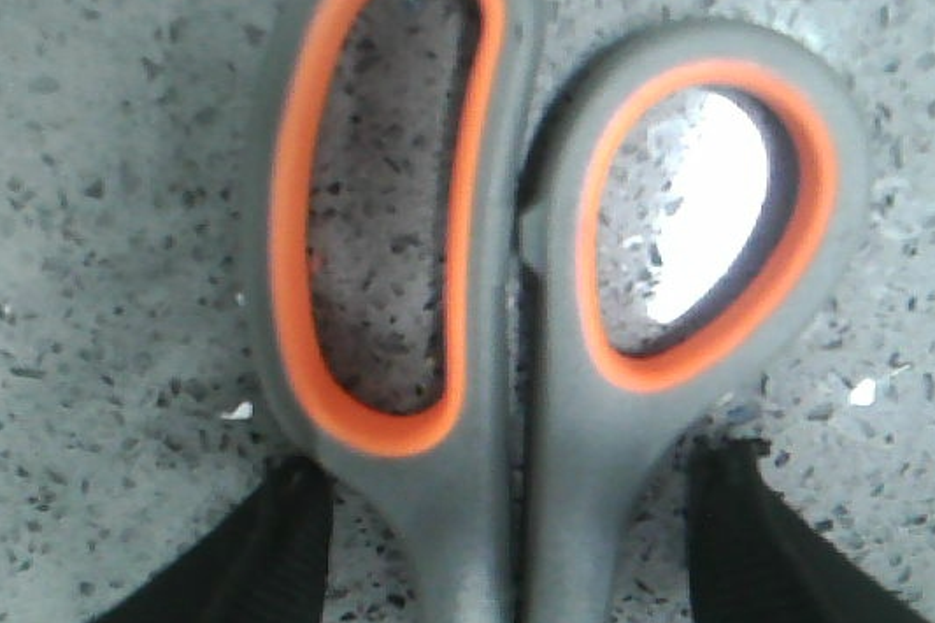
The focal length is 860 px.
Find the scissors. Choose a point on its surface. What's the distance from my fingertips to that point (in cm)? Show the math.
Where the fingertips would meet: pixel (517, 528), depth ≈ 11.6 cm
Scissors: pixel (607, 406), depth ≈ 11.5 cm
Ahead = object depth − fingertip depth = 11.5 − 11.6 = -0.1 cm
Right of the fingertips ≈ 1.2 cm
Down from the fingertips ≈ -1.7 cm
Total distance = √(ahead² + right² + down²) = √((-0.1)² + 1.2² + (-1.7)²) = 2.1 cm
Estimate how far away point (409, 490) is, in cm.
11.6
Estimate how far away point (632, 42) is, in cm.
11.2
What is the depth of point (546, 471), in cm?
11.6
